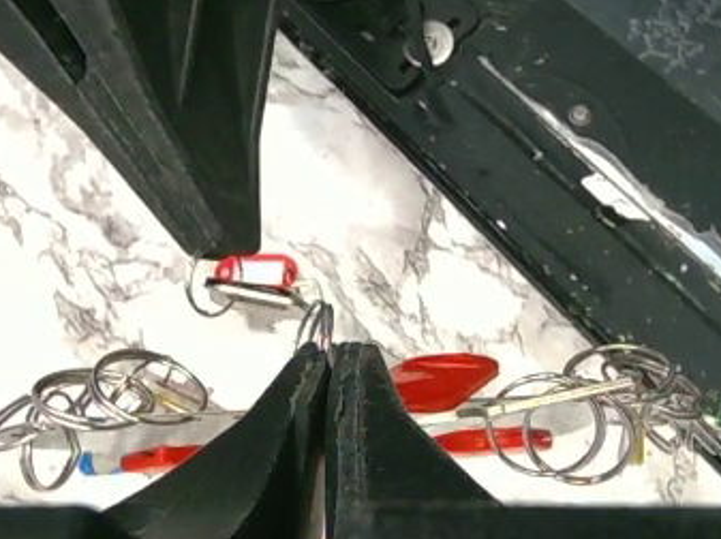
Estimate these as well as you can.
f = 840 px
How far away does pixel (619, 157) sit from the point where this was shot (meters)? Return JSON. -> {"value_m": 0.445}
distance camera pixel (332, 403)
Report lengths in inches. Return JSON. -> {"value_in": 4.5}
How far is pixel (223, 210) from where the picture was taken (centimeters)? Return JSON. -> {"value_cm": 18.7}
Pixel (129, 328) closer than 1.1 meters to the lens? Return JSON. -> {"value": true}
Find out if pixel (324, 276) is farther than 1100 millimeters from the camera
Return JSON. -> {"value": false}
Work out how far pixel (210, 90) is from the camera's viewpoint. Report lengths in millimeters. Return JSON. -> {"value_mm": 191}
